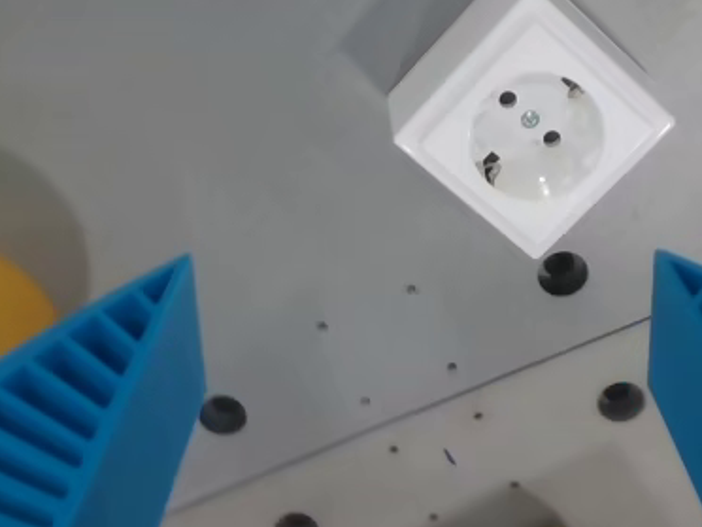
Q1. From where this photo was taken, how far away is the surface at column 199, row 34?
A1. Approximately 37.7cm.

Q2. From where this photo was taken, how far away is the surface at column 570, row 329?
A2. Approximately 42.2cm.

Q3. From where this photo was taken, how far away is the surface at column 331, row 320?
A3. Approximately 42.3cm.

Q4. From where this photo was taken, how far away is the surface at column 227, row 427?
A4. Approximately 44.4cm.

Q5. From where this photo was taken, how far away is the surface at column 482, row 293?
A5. Approximately 41.6cm.

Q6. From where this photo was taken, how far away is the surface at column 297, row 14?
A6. Approximately 37.3cm.

